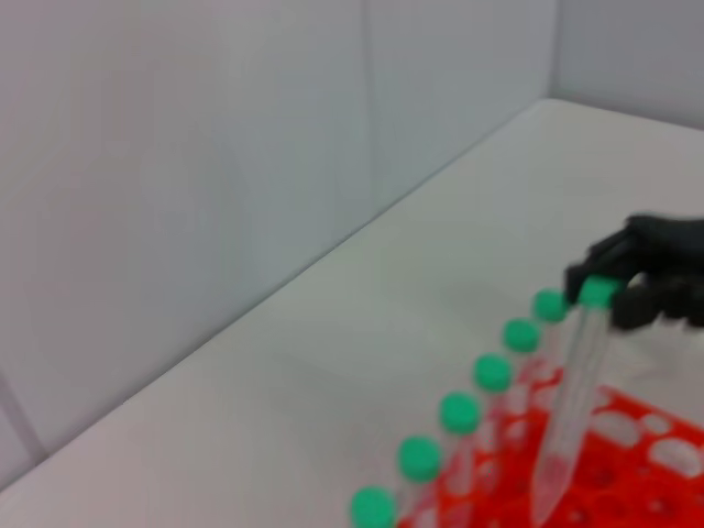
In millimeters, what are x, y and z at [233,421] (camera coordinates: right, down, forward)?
(-83, 116, 504)

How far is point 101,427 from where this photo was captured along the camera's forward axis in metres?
0.509

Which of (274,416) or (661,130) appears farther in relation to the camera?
(661,130)

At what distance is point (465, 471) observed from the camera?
0.371 meters

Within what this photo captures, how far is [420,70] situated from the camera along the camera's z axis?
2.192 feet

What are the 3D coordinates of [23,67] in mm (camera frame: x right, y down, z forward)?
(-180, -112, 379)

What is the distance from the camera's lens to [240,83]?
0.501 m

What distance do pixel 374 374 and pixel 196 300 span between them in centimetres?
15.9

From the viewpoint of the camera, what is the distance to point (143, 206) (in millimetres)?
479

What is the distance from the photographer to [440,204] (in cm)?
72.2

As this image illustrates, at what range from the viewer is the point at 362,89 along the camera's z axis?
0.612m

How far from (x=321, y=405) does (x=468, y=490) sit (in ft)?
0.521

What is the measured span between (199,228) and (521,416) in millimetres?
277

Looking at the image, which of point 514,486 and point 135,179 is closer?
point 514,486

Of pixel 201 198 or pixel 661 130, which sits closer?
pixel 201 198

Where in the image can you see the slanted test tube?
(565, 408)

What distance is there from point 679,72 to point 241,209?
1.868ft

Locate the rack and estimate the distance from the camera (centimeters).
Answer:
[627, 463], 40.5 centimeters

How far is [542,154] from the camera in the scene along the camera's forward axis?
794mm
